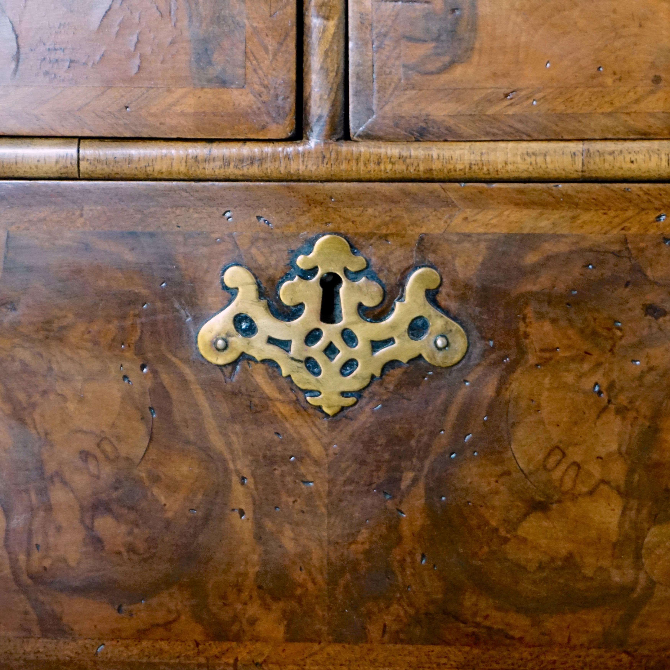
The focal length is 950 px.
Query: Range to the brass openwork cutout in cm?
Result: About 31.6 cm.
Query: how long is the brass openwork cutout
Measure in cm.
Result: About 8.5 cm.
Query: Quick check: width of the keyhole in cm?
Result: About 0.6 cm.
